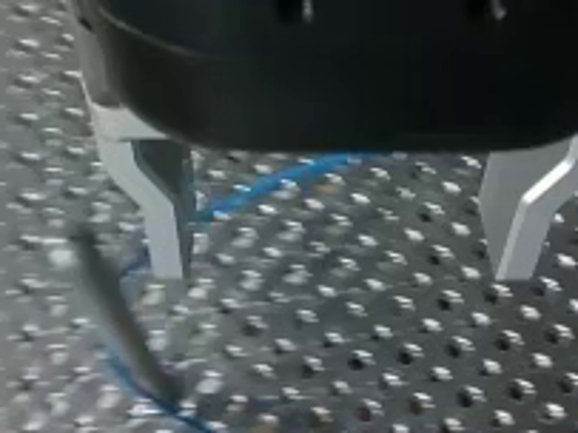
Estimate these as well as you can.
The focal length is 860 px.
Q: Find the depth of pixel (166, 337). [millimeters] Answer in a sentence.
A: Seen from the camera, pixel (166, 337) lies at a depth of 348 mm.
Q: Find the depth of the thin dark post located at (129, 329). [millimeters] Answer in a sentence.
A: Seen from the camera, the thin dark post located at (129, 329) lies at a depth of 251 mm.
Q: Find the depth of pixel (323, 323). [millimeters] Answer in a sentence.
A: Seen from the camera, pixel (323, 323) lies at a depth of 350 mm.
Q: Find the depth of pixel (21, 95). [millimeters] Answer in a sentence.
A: Seen from the camera, pixel (21, 95) lies at a depth of 393 mm.
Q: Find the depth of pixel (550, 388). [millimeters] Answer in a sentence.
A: Seen from the camera, pixel (550, 388) lies at a depth of 340 mm.
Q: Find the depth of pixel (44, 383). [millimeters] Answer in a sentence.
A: Seen from the camera, pixel (44, 383) lies at a depth of 339 mm.
